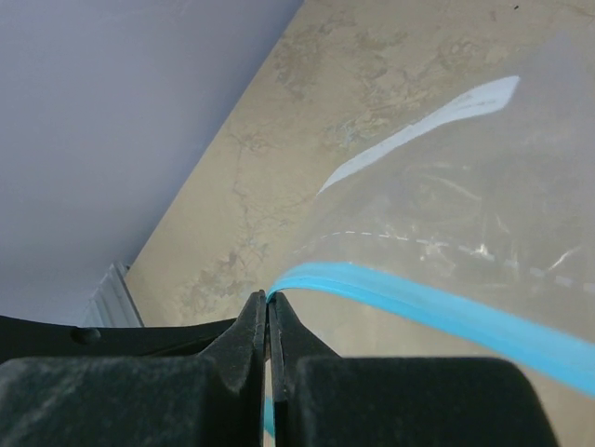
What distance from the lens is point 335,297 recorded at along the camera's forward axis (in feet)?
1.239

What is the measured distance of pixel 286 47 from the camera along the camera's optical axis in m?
0.557

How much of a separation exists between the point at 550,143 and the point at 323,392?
1.118 ft

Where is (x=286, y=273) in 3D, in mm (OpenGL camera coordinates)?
(-12, -51, -415)

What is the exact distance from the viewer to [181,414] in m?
0.031

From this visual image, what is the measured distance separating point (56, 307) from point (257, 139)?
1.365 ft

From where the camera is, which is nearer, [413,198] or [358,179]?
[413,198]

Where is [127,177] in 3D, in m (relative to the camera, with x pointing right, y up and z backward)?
(-0.247, 0.067, -0.573)

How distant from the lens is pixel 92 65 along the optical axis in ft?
1.580

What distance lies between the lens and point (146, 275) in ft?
1.919

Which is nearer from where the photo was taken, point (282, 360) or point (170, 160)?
point (282, 360)

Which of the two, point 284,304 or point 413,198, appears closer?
point 284,304

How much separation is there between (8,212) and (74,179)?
0.302 feet

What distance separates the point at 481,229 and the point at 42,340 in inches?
11.78

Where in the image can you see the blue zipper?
(468,322)

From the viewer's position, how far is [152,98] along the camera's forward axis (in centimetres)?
54.0

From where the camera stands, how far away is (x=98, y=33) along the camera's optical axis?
0.469m

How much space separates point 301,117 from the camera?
490mm
